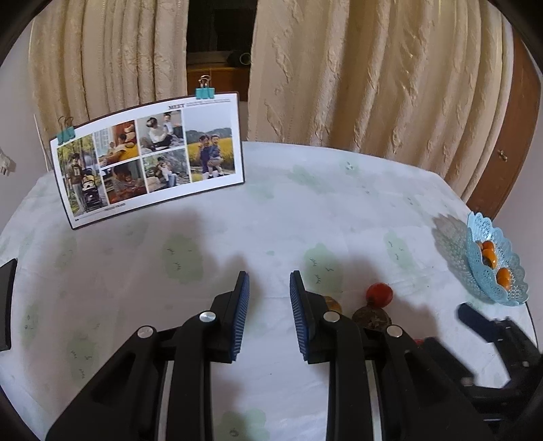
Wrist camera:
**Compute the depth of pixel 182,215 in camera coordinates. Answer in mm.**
I'd estimate 263 mm.

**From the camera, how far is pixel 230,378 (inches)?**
Estimated at 5.3 in.

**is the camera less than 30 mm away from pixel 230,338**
Nope

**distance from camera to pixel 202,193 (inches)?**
Roughly 11.8 in from the viewpoint.

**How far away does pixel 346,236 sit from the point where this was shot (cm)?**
Around 26.3 cm.

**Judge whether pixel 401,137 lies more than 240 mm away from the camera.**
Yep

